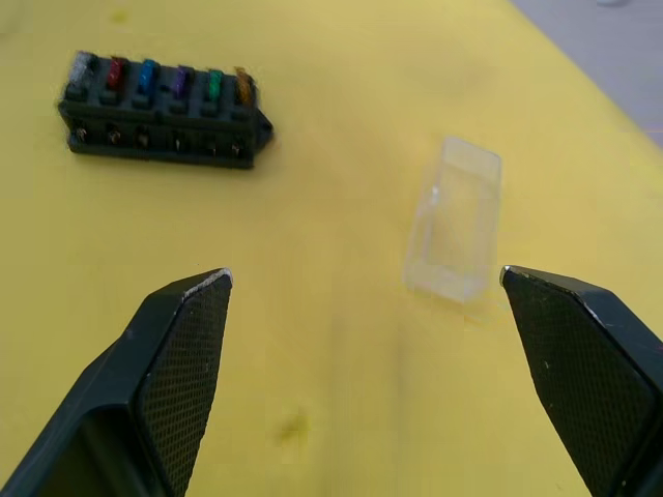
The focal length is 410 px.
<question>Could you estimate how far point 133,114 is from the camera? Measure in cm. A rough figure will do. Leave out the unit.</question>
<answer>19</answer>
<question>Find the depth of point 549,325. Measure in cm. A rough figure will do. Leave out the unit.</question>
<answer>8</answer>
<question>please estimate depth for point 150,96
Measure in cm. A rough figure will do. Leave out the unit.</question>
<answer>19</answer>
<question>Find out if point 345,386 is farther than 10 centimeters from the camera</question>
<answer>yes</answer>
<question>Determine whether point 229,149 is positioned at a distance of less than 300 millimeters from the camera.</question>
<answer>yes</answer>
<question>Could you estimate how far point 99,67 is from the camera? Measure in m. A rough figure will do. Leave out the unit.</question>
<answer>0.20</answer>
